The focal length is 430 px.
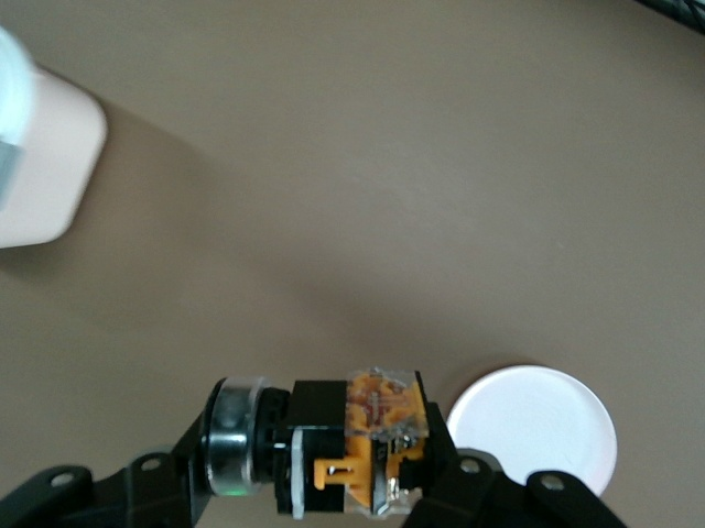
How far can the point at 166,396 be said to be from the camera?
0.533 meters

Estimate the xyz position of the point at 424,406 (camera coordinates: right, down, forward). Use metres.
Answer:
(0.021, 0.042, 0.128)

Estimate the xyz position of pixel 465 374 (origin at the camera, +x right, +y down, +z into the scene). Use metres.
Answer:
(0.127, 0.126, 0.491)

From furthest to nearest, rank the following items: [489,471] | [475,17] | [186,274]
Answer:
[186,274], [475,17], [489,471]

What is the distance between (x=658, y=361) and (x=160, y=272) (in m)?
0.586

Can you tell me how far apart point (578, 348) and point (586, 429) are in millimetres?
93

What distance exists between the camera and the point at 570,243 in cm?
46.8

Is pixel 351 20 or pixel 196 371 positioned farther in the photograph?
pixel 196 371

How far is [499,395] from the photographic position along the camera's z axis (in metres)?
0.485

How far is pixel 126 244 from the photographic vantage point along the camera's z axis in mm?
525

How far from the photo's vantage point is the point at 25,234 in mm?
466

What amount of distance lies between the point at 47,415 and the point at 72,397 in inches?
1.73

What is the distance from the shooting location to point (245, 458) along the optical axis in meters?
0.117

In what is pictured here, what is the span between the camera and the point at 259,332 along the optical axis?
20.23 inches

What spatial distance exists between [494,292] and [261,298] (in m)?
0.271

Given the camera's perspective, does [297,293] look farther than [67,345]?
No

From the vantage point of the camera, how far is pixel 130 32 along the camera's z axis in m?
0.506

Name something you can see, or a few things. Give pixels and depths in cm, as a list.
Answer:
- switch (359, 446): 11.4 cm
